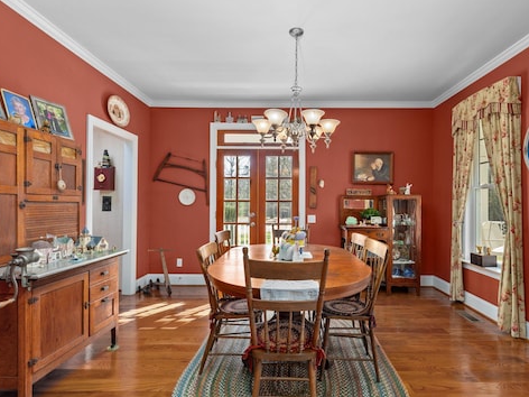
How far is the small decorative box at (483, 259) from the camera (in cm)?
377.0
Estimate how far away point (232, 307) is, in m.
2.475
